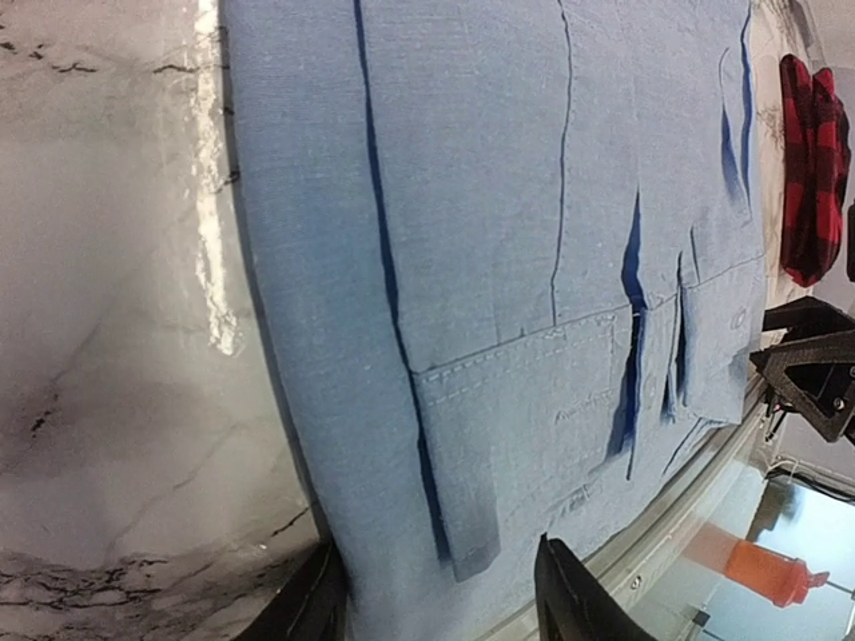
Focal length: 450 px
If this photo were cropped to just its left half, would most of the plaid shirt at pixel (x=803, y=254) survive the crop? No.
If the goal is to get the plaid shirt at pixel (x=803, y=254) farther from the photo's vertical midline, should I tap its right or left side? Left.
